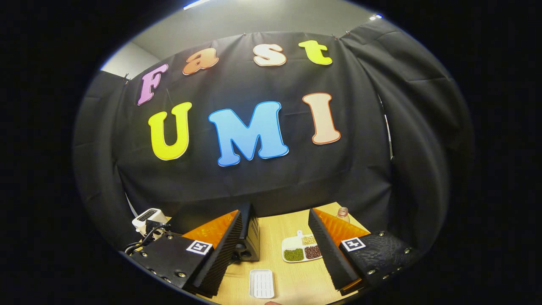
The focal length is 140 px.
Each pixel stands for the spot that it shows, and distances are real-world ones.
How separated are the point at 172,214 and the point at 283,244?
25.44 inches

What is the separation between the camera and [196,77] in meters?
0.509

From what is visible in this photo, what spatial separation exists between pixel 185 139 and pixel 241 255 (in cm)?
59.4

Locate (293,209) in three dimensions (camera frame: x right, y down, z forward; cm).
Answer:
(11.1, 31.6, 64.6)

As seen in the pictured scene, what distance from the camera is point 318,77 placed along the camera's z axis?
22.69 inches

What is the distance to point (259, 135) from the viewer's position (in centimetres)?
58.2

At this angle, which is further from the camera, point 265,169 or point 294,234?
point 265,169

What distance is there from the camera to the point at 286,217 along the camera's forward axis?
605mm

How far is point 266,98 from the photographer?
0.569 m

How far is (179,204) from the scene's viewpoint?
1.881 feet

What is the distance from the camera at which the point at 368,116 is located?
578 millimetres

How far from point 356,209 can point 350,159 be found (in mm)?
354

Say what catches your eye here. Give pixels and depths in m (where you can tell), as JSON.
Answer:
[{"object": "oven", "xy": [250, 237], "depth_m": 0.344}, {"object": "dish", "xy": [301, 249], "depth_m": 0.361}, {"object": "tray", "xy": [262, 283]}]

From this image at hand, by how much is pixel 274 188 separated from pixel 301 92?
54.3cm

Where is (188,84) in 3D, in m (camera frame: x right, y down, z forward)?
(-0.434, -0.415, 0.508)

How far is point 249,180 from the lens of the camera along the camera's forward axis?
0.609 meters

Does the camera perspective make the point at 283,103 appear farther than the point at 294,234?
Yes

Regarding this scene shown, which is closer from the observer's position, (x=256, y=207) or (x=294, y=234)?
(x=294, y=234)
